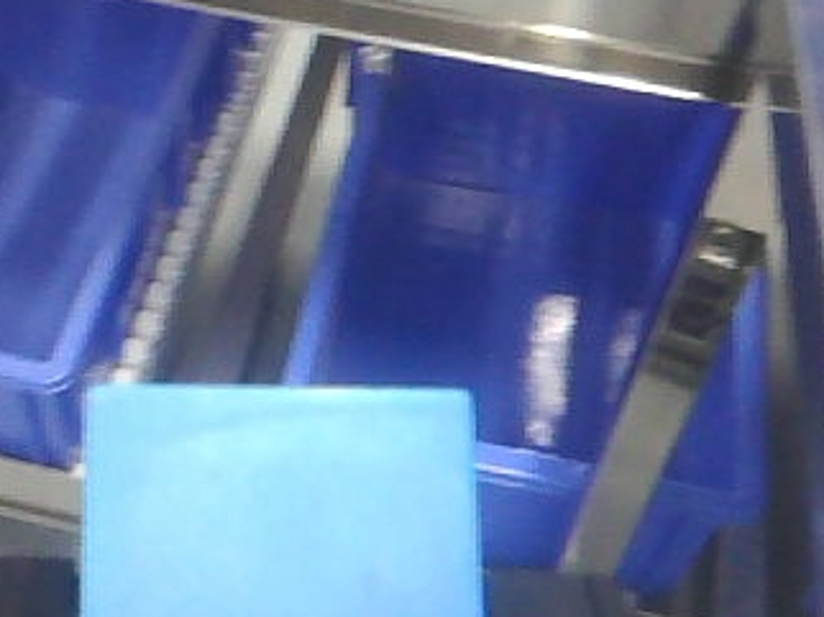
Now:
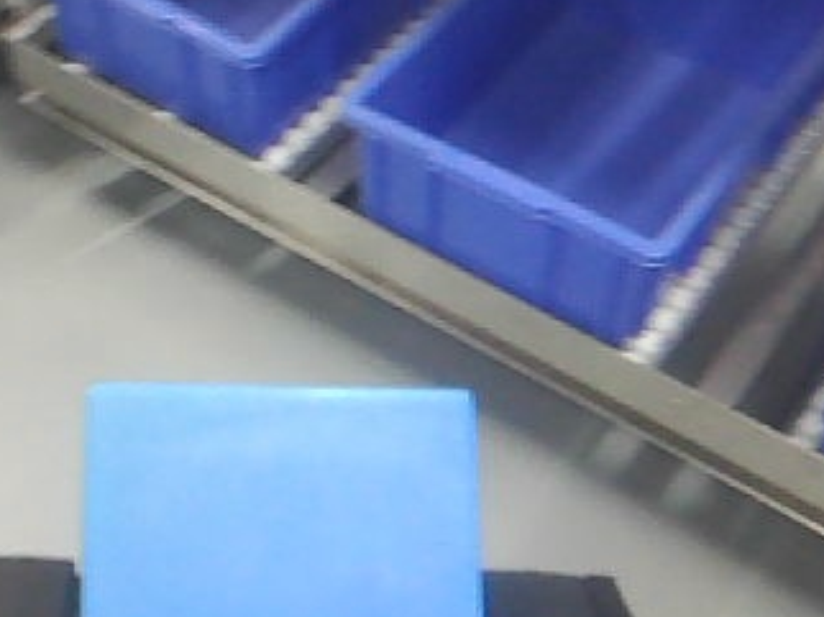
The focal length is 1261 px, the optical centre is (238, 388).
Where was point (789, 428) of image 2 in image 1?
hidden
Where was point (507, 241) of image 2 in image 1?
out of view
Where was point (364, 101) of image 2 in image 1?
out of view
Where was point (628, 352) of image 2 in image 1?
[77, 469]
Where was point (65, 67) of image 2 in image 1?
out of view
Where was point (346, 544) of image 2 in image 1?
moved
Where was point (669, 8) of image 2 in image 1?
[29, 54]
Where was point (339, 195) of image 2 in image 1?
out of view
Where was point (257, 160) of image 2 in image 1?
out of view
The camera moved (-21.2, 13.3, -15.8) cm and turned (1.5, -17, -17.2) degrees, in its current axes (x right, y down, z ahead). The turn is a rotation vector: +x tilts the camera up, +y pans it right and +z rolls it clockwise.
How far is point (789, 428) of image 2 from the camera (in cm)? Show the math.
In image 1: hidden, so can't triangulate
Depth by eye ≈ 123.3 cm
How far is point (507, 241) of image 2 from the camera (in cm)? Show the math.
In image 1: out of view, so can't triangulate
Depth by eye ≈ 118.9 cm
